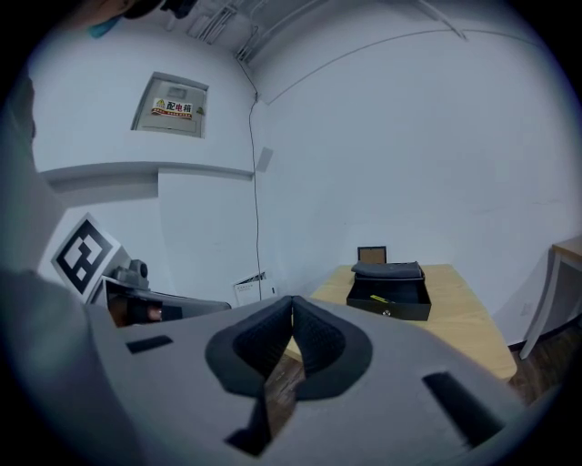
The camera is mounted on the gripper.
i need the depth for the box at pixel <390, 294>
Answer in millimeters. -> 398
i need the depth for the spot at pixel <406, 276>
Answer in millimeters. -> 366
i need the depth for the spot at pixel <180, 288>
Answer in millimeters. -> 629
